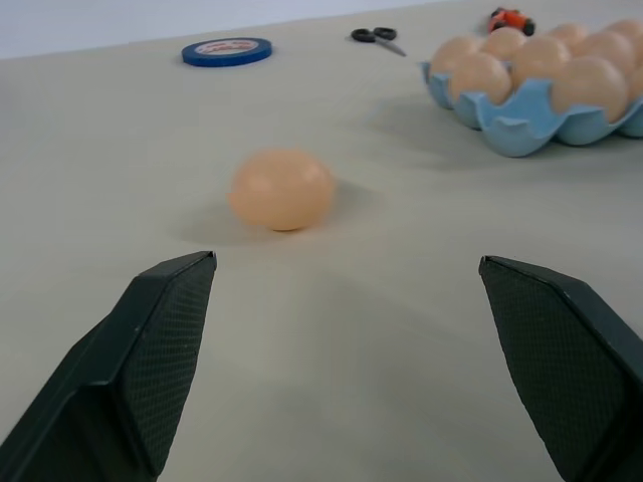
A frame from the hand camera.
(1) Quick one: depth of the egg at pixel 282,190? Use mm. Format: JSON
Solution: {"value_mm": 191}
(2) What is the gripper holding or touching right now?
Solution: The gripper is open and isn't holding or touching anything.
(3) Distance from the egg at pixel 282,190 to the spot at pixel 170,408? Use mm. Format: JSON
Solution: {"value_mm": 132}
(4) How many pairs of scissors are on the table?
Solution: One pair.
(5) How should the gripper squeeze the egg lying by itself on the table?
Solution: Gently, so the shell doesn't crack.
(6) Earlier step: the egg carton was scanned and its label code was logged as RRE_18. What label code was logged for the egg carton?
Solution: The label code logged for the egg carton was RRE_18.
